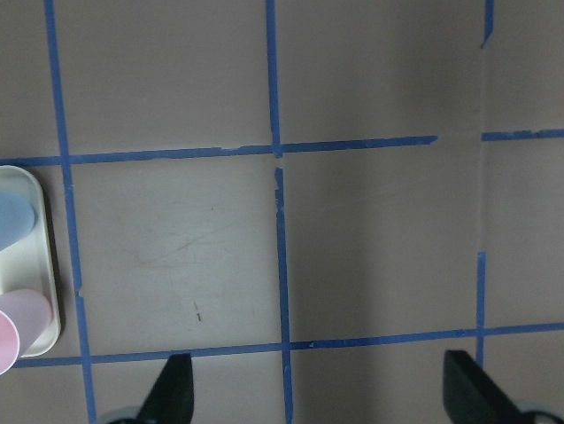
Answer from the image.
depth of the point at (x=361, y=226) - 48.3 cm
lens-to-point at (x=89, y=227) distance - 47.4 cm
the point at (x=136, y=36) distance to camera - 44.8 cm
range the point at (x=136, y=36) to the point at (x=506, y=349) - 57.3 cm
